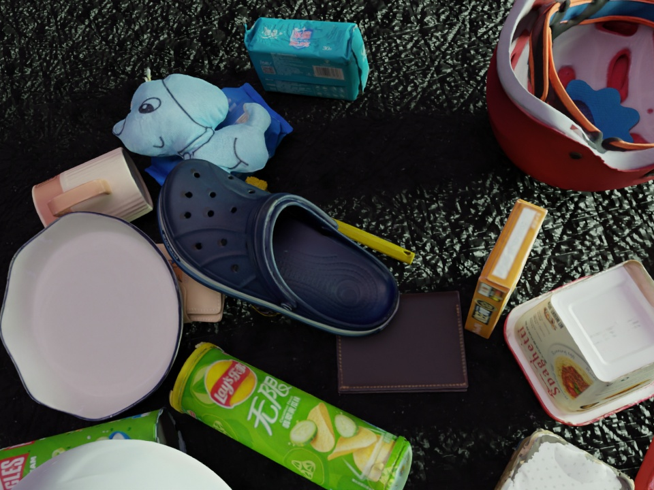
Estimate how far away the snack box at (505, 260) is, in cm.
53.8
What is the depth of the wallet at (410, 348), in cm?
60.3
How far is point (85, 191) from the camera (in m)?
0.640
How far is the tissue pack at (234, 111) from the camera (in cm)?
70.5
